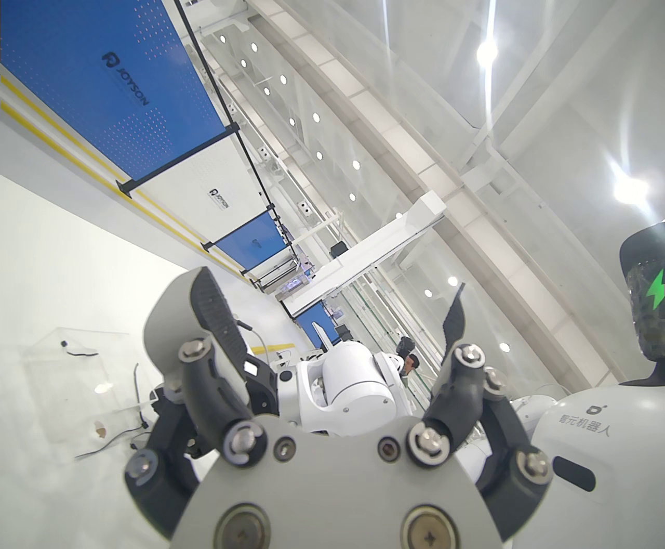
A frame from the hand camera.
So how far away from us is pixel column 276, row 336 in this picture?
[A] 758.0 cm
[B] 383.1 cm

B

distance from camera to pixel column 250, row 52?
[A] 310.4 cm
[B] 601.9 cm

B

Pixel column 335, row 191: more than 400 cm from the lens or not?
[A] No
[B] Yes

B

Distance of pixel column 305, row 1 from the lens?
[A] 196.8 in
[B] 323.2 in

A

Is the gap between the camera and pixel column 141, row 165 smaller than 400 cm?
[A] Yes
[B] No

A

